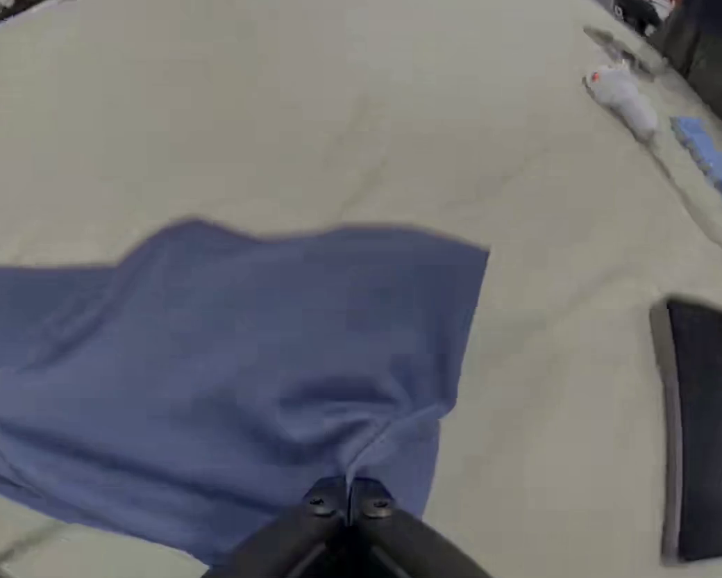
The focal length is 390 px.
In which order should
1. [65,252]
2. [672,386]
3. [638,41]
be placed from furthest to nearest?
1. [638,41]
2. [65,252]
3. [672,386]

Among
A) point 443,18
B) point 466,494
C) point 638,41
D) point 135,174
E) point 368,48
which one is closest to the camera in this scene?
point 466,494

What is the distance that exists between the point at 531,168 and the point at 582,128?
111 mm

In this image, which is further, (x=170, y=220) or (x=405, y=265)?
(x=170, y=220)

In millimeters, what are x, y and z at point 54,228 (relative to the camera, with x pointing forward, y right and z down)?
(233, -227, -48)

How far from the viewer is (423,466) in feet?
0.526

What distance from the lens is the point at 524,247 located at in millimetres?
233

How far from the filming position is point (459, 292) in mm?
207

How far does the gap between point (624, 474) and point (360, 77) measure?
1.215ft

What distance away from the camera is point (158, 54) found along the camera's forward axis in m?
0.386

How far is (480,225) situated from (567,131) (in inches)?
6.77

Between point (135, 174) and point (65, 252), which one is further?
point (135, 174)

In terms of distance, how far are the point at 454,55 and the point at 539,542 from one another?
1.468 ft

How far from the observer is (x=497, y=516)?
151mm

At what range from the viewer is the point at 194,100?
31.8cm

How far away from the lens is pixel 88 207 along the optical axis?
9.64 inches

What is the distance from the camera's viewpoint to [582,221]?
250 mm

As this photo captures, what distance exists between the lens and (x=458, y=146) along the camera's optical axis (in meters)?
0.286

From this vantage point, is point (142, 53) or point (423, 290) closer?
point (423, 290)

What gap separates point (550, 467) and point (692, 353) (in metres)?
0.123

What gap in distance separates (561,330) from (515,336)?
0.030 m

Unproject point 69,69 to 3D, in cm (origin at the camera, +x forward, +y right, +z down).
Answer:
(38.8, -39.3, -30.8)

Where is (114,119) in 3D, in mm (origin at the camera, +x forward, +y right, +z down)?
(307, -233, -165)
